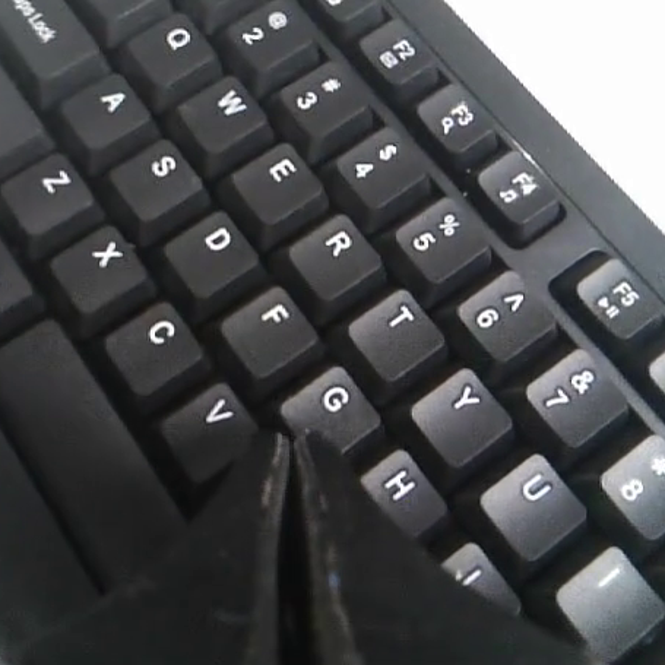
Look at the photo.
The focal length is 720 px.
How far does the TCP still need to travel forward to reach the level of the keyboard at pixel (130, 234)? I'd say 3.7 centimetres.
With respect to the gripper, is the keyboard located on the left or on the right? Easy: left.
